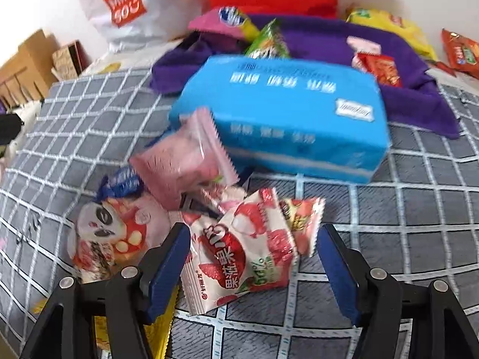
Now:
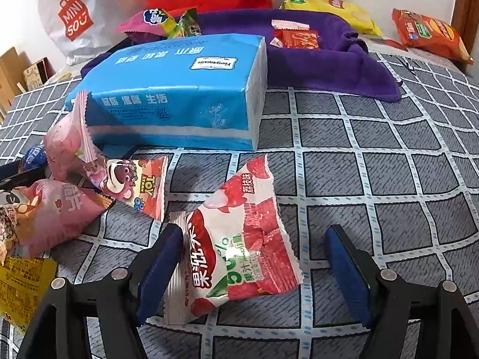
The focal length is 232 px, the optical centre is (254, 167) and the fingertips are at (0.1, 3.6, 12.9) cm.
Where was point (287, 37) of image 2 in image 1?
[371, 64]
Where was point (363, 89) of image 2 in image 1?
[434, 126]
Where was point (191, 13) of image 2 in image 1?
[277, 23]
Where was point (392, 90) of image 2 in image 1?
[455, 129]
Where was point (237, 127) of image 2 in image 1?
[366, 168]
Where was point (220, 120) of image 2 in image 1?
[356, 163]
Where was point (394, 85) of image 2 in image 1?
[456, 123]
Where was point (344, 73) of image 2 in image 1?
[423, 111]
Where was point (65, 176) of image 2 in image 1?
[180, 203]
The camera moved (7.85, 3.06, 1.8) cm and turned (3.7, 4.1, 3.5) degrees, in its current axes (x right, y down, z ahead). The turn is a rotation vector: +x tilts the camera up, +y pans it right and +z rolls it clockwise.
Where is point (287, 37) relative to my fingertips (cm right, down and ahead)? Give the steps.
In image 1: (371, 64)
Lens distortion: too large to triangulate
Depth: about 22.6 cm
Right of the camera: about 3.7 cm
Down from the camera: about -14.5 cm
Offset = (right, down, depth) - fingertips = (3.7, -14.5, 22.6) - (0.1, 3.6, 12.9) = (3.6, -18.1, 9.7) cm
Would the fingertips close on that exact spot? no
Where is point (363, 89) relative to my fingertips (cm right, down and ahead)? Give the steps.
In image 1: (434, 126)
Lens distortion: too large to triangulate
Depth: about 19.4 cm
Right of the camera: about 10.4 cm
Down from the camera: about -7.4 cm
Offset = (right, down, depth) - fingertips = (10.4, -7.4, 19.4) - (0.1, 3.6, 12.9) = (10.3, -11.0, 6.5) cm
Would the fingertips close on that exact spot? no
